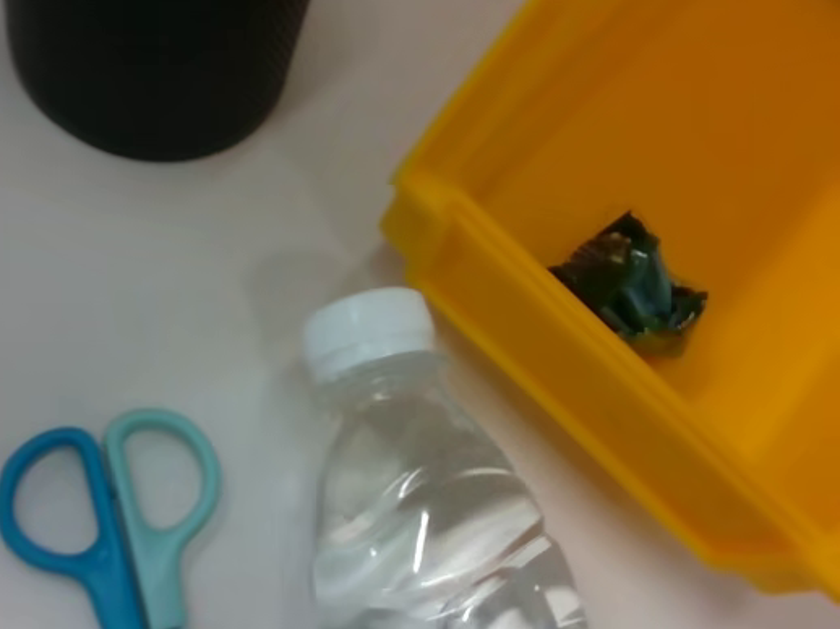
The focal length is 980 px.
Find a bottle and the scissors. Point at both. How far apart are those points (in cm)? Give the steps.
Bottle: at (153, 67), depth: about 23.3 cm
Scissors: at (128, 573), depth: about 23.4 cm
Gap in the image plane: about 12.0 cm
Depth gap = 23.4 - 23.3 = 0.1 cm
Straight-line distance = sqrt(gap in the image plane^2 + depth gap^2) = sqrt(12.0^2 + 0.1^2) = 12.0 cm
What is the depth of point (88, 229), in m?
0.26
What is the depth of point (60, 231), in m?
0.26
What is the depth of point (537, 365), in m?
0.25
